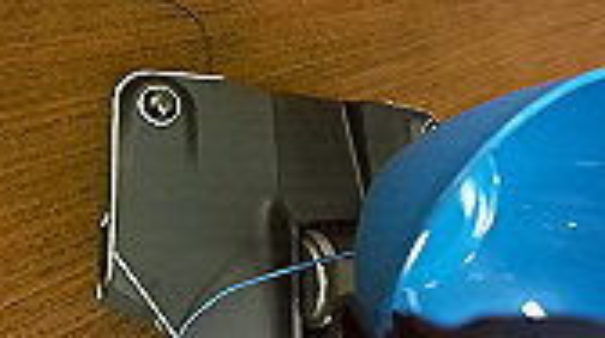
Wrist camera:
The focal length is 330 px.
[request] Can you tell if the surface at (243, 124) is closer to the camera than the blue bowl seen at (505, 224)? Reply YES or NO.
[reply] NO
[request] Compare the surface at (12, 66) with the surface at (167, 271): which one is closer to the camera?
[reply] The surface at (167, 271) is closer to the camera.
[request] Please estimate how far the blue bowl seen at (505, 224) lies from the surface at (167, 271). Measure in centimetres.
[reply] Best guess: 38.0 cm.
